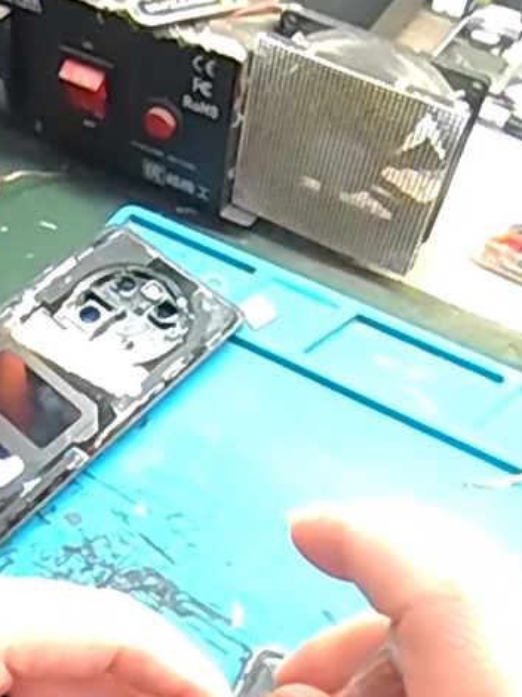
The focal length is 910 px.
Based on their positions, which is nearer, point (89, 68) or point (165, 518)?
point (165, 518)

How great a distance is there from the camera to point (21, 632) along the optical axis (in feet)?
0.635

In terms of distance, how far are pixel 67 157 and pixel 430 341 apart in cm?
18.0

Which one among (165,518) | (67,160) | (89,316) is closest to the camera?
(165,518)

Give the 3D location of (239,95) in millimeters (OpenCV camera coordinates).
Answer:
(-8, -94, 335)

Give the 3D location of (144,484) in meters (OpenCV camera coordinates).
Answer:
(-0.040, 0.046, 0.306)

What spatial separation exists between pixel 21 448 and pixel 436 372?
0.155m

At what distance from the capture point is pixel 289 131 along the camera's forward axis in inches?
13.63

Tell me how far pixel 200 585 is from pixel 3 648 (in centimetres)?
10.2

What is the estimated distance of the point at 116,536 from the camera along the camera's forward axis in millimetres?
293

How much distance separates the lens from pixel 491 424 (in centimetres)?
33.1

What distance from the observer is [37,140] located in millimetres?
400

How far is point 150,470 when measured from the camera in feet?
1.013

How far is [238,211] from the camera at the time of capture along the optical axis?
1.241 feet

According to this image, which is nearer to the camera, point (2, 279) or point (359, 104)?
point (359, 104)

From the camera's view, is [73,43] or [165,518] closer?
[165,518]

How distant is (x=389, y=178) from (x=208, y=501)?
135 mm

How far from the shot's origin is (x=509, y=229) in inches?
15.81

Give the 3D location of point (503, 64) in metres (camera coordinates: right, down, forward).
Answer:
(0.122, -0.145, 0.471)

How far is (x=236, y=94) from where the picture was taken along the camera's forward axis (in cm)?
33.4

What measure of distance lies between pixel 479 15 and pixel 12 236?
27.3 centimetres

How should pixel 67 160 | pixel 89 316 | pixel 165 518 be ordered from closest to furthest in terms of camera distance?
pixel 165 518 → pixel 89 316 → pixel 67 160

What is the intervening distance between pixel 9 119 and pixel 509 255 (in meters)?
0.223
